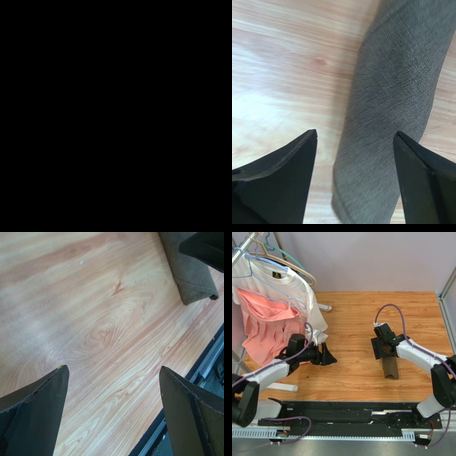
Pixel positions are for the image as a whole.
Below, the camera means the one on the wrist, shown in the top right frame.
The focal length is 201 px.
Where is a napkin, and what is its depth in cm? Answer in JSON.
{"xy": [394, 93], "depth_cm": 17.4}
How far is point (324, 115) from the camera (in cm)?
19.2
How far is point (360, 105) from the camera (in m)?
0.18
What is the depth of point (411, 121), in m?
0.18
